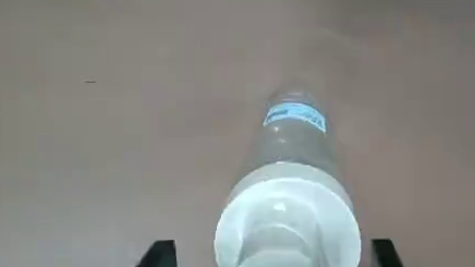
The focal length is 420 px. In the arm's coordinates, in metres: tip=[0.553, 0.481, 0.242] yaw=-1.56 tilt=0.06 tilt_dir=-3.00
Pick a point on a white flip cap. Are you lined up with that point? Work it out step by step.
White flip cap: at (287, 259)
Where the gripper would land: (276, 249)
Error right in the picture: about 0.004 m
Error up in the picture: about 0.008 m, ignoring height (the point only appears below the landing spot because of the viewpoint)
Picture right, in the arm's axes = (cos(yaw), sin(yaw)) = (cos(-1.56), sin(-1.56)) = (0.011, -1.000)
Picture up, in the arm's axes = (-sin(yaw), cos(yaw)) = (1.000, 0.011)
Move = error right * picture right + error up * picture up = 0.004 * (0.011, -1.000) + 0.008 * (1.000, 0.011) = (0.008, -0.004) m
Goal = tip + move = (0.553, 0.481) + (0.008, -0.004) = (0.561, 0.477) m
Length of the move = sqrt(0.008^2 + (-0.004)^2) = 0.009 m
Lined up (within 0.02 m)? 0.009 < 0.02, so yes
